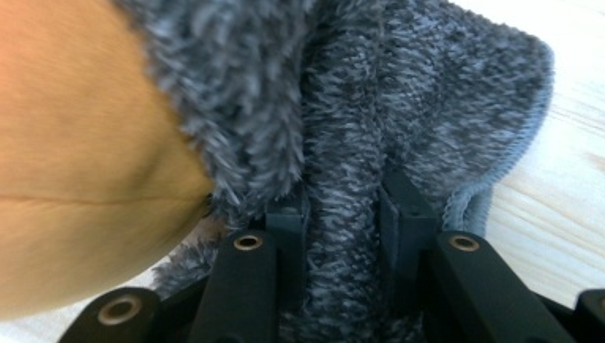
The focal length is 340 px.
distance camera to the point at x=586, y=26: 12 centimeters
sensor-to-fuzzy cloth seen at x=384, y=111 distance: 9 centimeters
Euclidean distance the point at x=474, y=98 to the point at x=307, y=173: 5 centimeters
